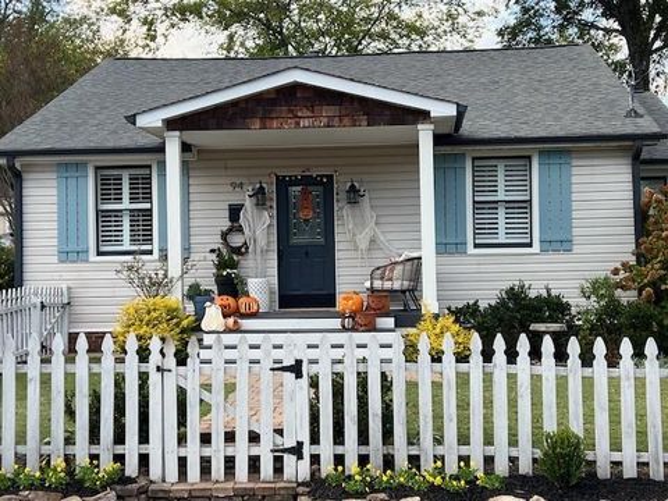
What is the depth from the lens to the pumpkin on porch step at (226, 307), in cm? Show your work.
Edges: (215, 302), (237, 302)
Physical size across the view ~ 31.0 cm
Apparent size = 237 - 215 = 22 px
Focal length ~ 800 px
Depth = focal length * physical size / apparent size = 800 * 31.0 / 22 = 1127.3 cm
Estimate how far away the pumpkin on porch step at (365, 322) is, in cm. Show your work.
Edges: (354, 321), (376, 321)
Physical size across the view ~ 28.1 cm
Apparent size = 376 - 354 = 22 px
Depth = focal length * physical size / apparent size = 800 * 28.1 / 22 = 1021.8 cm
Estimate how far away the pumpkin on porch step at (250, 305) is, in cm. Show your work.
Edges: (237, 306), (259, 306)
Physical size across the view ~ 30.7 cm
Apparent size = 259 - 237 = 22 px
Depth = focal length * physical size / apparent size = 800 * 30.7 / 22 = 1116.4 cm
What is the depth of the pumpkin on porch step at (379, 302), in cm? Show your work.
Edges: (365, 303), (390, 303)
Physical size across the view ~ 33.2 cm
Apparent size = 390 - 365 = 25 px
Depth = focal length * physical size / apparent size = 800 * 33.2 / 25 = 1062.4 cm
